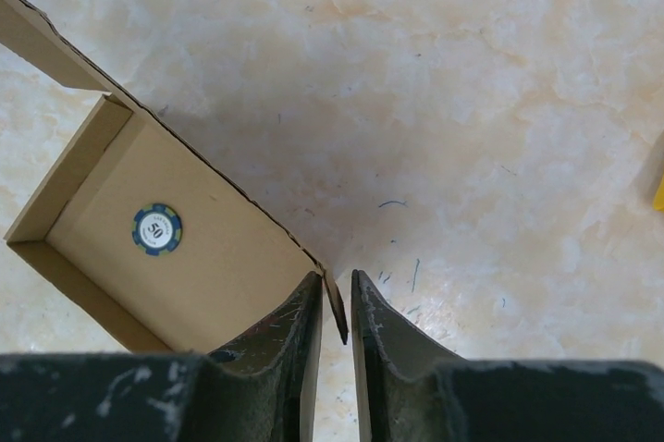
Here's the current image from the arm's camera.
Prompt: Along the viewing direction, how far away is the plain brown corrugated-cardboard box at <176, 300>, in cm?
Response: about 30.8 centimeters

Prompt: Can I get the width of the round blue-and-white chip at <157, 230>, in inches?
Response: about 1.6 inches

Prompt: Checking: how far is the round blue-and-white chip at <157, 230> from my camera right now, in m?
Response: about 0.304 meters

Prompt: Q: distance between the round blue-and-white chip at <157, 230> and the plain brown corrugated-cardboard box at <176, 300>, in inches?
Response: about 2.2 inches

